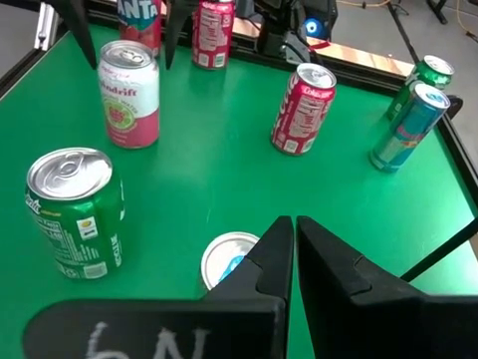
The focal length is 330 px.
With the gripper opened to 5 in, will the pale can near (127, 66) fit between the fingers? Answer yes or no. yes
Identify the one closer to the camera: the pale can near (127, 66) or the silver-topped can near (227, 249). the silver-topped can
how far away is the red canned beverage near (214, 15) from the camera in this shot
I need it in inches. 19.9 in
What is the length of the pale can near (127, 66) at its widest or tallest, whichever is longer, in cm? 12.6 cm
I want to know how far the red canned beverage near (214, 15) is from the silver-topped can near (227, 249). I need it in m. 0.417 m
